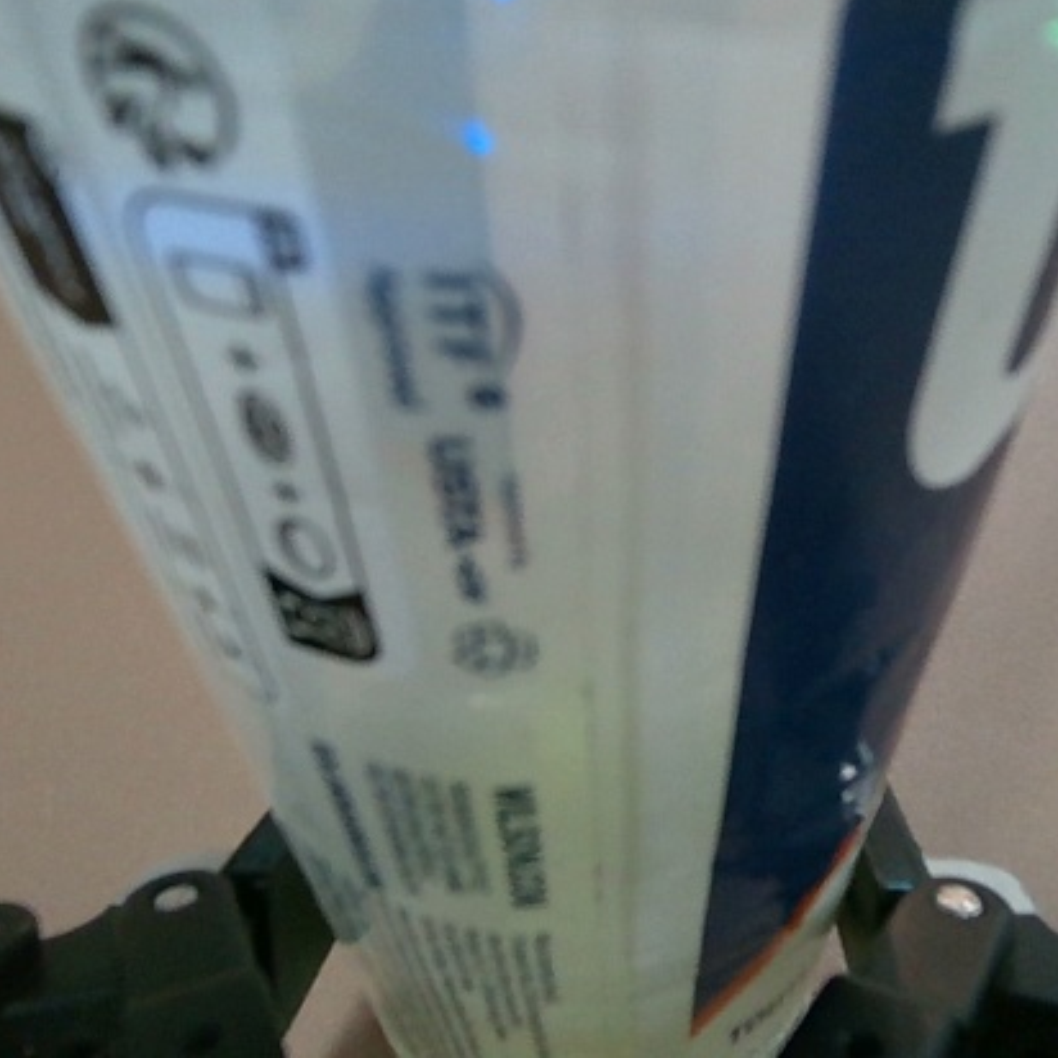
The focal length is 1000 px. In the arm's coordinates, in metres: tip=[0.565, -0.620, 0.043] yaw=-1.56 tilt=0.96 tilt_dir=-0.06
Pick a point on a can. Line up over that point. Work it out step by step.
Can: at (522, 237)
Spot straight below the gripper: (587, 954)
Offset right in the picture ~ -0.006 m
Offset up in the picture ~ -0.037 m, ignoring height (the point only appears above the landing spot because of the viewpoint)
Picture right, in the arm's axes = (cos(yaw), sin(yaw)) = (cos(-1.56), sin(-1.56)) = (0.011, -1.000)
Picture up, in the arm's axes = (-sin(yaw), cos(yaw)) = (1.000, 0.011)
Move = offset right * picture right + offset up * picture up = -0.006 * (0.011, -1.000) + (-0.037) * (1.000, 0.011) = (-0.037, 0.006) m
Goal = tip + move = (0.565, -0.620) + (-0.037, 0.006) = (0.528, -0.614) m
Length of the move = sqrt((-0.037)**2 + 0.006**2) = 0.037 m
Already lined up (within 0.02 m)? 0.037 >= 0.02, so no
